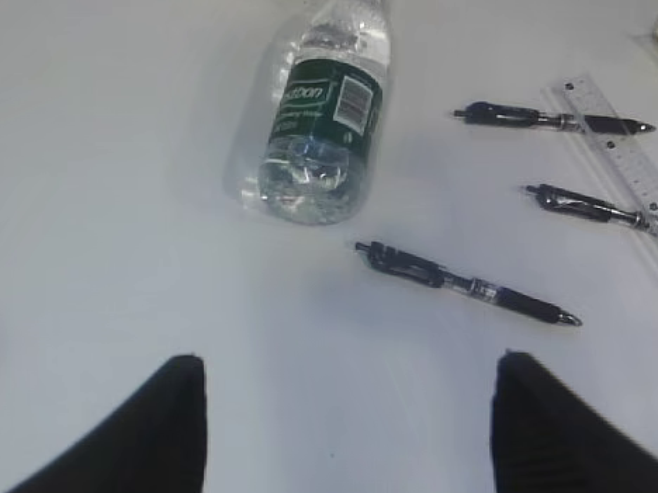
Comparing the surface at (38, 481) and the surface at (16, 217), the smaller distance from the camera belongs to the surface at (38, 481).
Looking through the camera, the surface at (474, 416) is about 39.7 cm away.
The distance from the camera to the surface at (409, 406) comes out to 39.3 cm.
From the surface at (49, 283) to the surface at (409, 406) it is 21.0 cm.
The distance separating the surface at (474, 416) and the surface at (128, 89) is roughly 28.5 cm.
